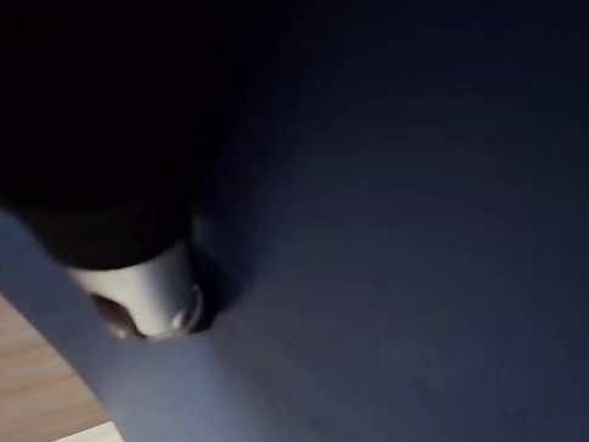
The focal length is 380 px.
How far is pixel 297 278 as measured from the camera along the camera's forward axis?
0.081m

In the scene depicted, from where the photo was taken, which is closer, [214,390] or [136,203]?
[136,203]

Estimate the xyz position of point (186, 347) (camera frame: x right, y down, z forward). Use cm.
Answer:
(-3.3, 3.9, 11.4)

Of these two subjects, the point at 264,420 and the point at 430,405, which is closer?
the point at 430,405

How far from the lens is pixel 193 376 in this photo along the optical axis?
117mm

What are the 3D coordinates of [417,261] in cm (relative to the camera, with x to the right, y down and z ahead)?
(2.0, 0.7, 6.5)

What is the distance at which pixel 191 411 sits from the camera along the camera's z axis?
0.126 meters

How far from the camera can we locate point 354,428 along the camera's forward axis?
83 millimetres

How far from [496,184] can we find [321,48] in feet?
0.113

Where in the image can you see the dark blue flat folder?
[448,245]

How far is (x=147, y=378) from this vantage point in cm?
13.2

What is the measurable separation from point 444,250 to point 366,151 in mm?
20

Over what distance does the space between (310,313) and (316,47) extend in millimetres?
51

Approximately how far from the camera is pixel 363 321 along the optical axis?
0.243 feet

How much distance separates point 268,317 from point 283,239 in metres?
0.022

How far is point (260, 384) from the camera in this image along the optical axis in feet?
0.328

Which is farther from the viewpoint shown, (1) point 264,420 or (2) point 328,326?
(1) point 264,420

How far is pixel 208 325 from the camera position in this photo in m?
0.105
